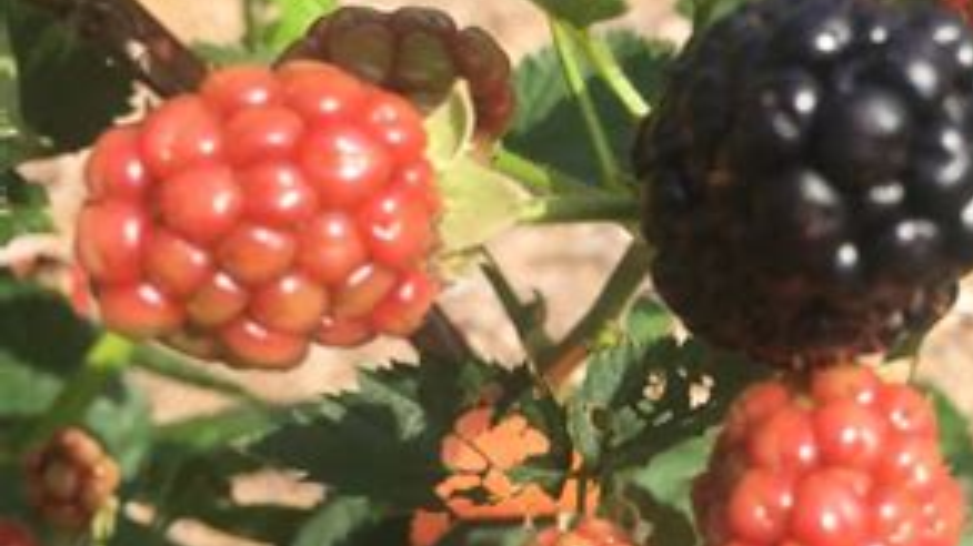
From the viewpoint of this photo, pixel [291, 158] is 8 in away.
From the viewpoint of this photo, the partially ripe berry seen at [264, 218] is 8 in away.
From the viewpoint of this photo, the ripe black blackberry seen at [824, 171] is 8 in away.
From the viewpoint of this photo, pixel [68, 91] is 12 in away.
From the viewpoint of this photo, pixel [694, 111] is 9 in away.
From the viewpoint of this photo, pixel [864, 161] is 8 in away.
